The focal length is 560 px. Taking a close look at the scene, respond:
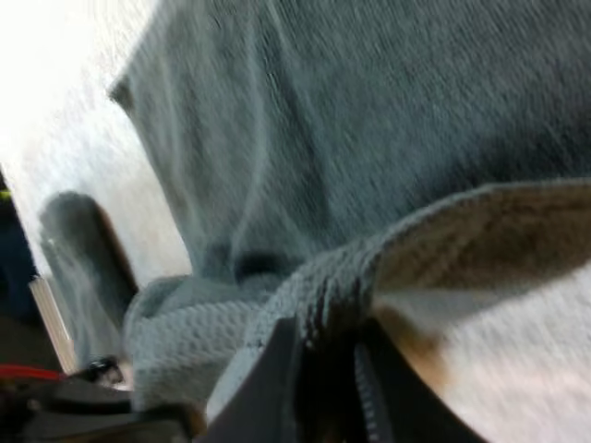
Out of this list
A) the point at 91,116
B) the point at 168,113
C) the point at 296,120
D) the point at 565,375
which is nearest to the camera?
the point at 565,375

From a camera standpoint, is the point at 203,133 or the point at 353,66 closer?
the point at 353,66

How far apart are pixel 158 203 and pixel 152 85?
0.274ft

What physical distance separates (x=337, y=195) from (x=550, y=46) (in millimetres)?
110

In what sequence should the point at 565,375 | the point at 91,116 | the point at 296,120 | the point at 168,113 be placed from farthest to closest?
the point at 91,116 > the point at 168,113 > the point at 296,120 > the point at 565,375

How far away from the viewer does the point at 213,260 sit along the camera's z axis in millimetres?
341

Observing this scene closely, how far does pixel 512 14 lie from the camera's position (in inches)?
6.70

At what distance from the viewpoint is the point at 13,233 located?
0.684 m

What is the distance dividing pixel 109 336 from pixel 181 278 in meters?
0.135

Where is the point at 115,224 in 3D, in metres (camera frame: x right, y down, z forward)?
(-0.150, -0.005, 0.454)

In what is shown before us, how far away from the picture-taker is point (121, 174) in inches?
16.47

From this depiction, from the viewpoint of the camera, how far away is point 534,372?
20.1 cm

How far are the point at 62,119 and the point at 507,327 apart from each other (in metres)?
0.404

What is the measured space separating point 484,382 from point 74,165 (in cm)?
39.1

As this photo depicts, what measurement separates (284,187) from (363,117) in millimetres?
59

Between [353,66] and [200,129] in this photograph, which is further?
[200,129]

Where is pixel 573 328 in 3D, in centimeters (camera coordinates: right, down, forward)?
(8.9, 3.2, 18.5)

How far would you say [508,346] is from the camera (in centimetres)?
20.6

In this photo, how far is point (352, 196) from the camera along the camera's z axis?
246 millimetres

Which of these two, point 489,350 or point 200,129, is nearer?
point 489,350

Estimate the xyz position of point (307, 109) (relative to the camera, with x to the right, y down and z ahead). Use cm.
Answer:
(0.2, -5.4, 25.0)

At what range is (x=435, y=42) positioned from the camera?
19.5 centimetres

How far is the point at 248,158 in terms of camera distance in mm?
290
